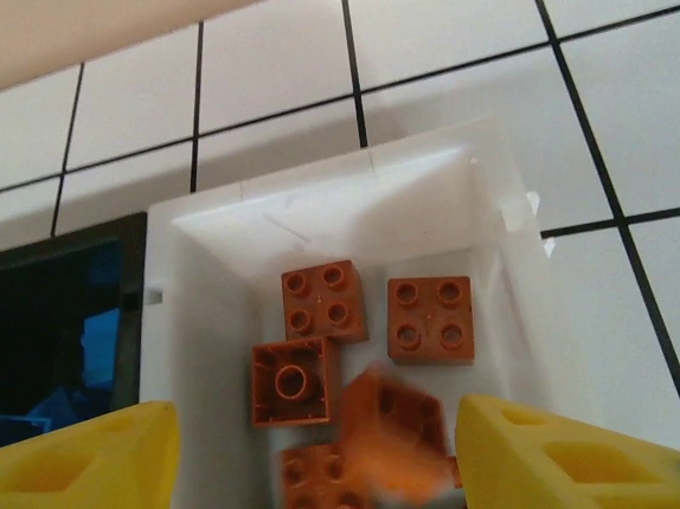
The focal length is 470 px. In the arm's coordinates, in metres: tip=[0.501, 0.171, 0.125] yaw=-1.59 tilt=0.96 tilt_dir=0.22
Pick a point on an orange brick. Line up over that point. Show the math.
Orange brick: pixel (326, 495)
Where the gripper would land: (381, 445)
Offset right in the picture ≈ -0.024 m
Offset up in the picture ≈ -0.014 m
Picture right, in the arm's axes = (cos(yaw), sin(yaw)) = (cos(-1.59), sin(-1.59)) = (-0.019, -1.000)
Picture up, in the arm's axes = (-sin(yaw), cos(yaw)) = (1.000, -0.019)
Move = offset right × picture right + offset up × picture up = -0.024 × (-0.019, -1.000) + (-0.014) × (1.000, -0.019) = (-0.014, 0.024) m
Goal = tip + move = (0.501, 0.171) + (-0.014, 0.024) = (0.487, 0.195) m
Length of the move = √((-0.014)² + 0.024²) = 0.028 m
Lined up before moving (within 0.02 m)? 0.028 ≥ 0.02, so no
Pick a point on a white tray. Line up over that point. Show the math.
White tray: pixel (429, 204)
Where the gripper would land: (381, 445)
Offset right in the picture ≈ 0.027 m
Offset up in the picture ≈ 0.075 m
Picture right, in the arm's axes = (cos(yaw), sin(yaw)) = (cos(-1.59), sin(-1.59)) = (-0.019, -1.000)
Picture up, in the arm's axes = (-sin(yaw), cos(yaw)) = (1.000, -0.019)
Move = offset right × picture right + offset up × picture up = 0.027 × (-0.019, -1.000) + 0.075 × (1.000, -0.019) = (0.074, -0.028) m
Goal = tip + move = (0.501, 0.171) + (0.074, -0.028) = (0.575, 0.143) m
Length of the move = √(0.074² + (-0.028)²) = 0.079 m
Lined up before moving (within 0.02 m)? 0.079 ≥ 0.02, so no
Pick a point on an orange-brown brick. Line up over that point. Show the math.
Orange-brown brick: pixel (429, 308)
Where the gripper would land: (381, 445)
Offset right in the picture ≈ 0.020 m
Offset up in the picture ≈ 0.049 m
Picture right, in the arm's axes = (cos(yaw), sin(yaw)) = (cos(-1.59), sin(-1.59)) = (-0.019, -1.000)
Picture up, in the arm's axes = (-sin(yaw), cos(yaw)) = (1.000, -0.019)
Move = offset right × picture right + offset up × picture up = 0.020 × (-0.019, -1.000) + 0.049 × (1.000, -0.019) = (0.049, -0.021) m
Goal = tip + move = (0.501, 0.171) + (0.049, -0.021) = (0.550, 0.150) m
Length of the move = √(0.049² + (-0.021)²) = 0.053 m
Lined up before moving (within 0.02 m)? 0.053 ≥ 0.02, so no
